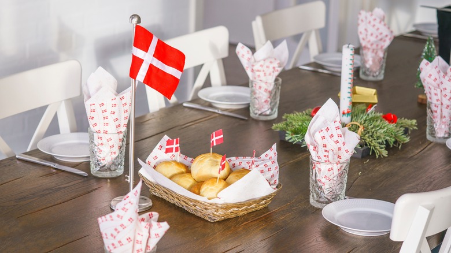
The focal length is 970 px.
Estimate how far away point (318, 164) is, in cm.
227.0
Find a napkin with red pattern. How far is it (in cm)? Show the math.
Position in the image: (106, 113)
Opposite edges: (101, 67), (110, 162)
Apparent span = √((110 - 101)² + (162 - 67)²) = 95 px
Actual span ≈ 23.6 cm
Distance from the camera = focal length · actual span / apparent span = 970 · 23.6 / 95 = 241.0 cm
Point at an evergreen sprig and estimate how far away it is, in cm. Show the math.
Position in the image: (359, 115)
Opposite edges: (274, 124), (414, 129)
Apparent span = √((414 - 274)² + (129 - 124)²) = 140 px
Actual span ≈ 39.4 cm
Distance from the camera = focal length · actual span / apparent span = 970 · 39.4 / 140 = 273.0 cm
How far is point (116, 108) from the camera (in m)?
2.385
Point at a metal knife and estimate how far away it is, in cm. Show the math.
Position in the image: (50, 164)
Opposite edges: (16, 155), (87, 174)
Apparent span = √((87 - 16)² + (174 - 155)²) = 73 px
Actual span ≈ 19.0 cm
Distance from the camera = focal length · actual span / apparent span = 970 · 19.0 / 73 = 252.5 cm
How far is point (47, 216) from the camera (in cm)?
220.8
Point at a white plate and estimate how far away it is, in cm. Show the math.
Position in the image: (361, 216)
Opposite edges: (322, 212), (391, 219)
Apparent span = √((391 - 322)² + (219 - 212)²) = 69 px
Actual span ≈ 15.9 cm
Distance from the camera = focal length · actual span / apparent span = 970 · 15.9 / 69 = 223.5 cm
